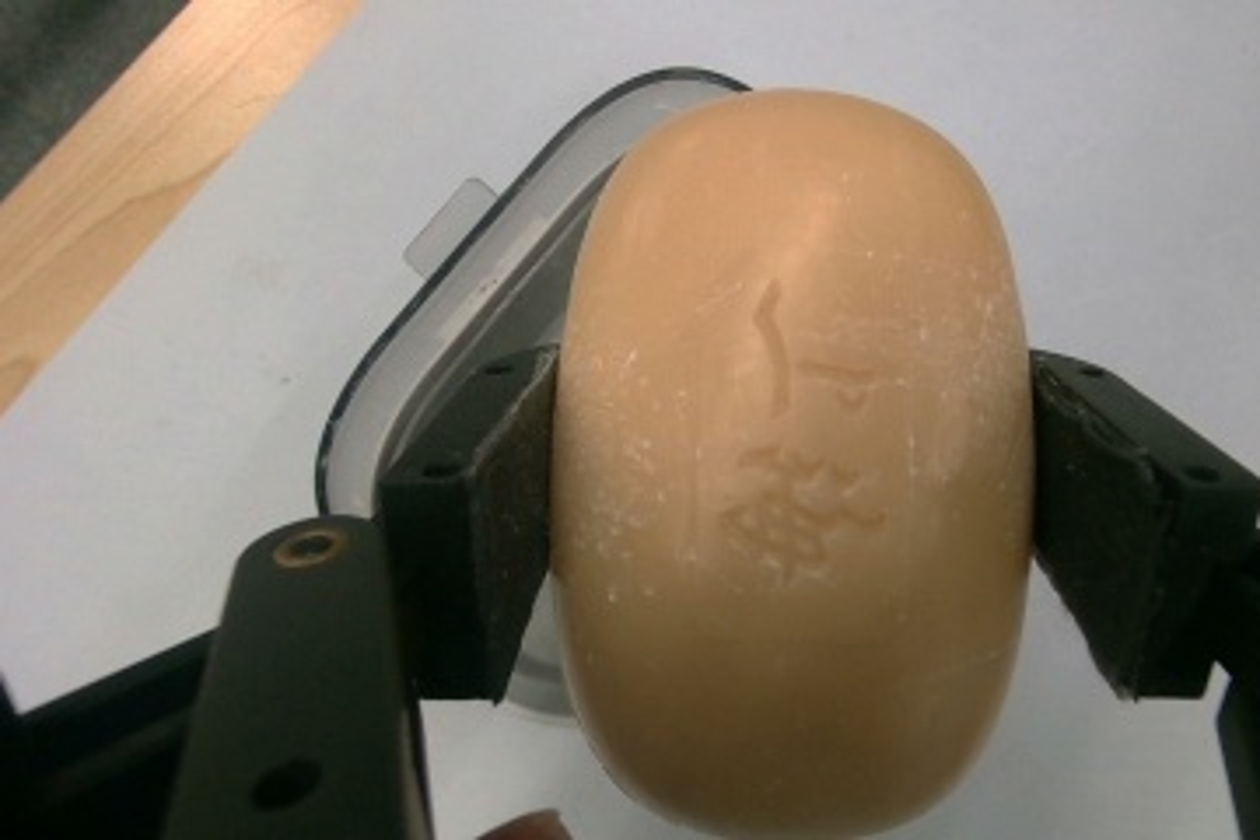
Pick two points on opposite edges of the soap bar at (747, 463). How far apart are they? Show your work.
Actual size ≈ 5.5 cm
Endpoints: (554, 463), (1030, 463)
Apparent size = 1030 - 554 = 476 px
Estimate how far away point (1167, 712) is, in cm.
18.4
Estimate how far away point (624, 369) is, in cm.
8.1
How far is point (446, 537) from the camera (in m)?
0.071
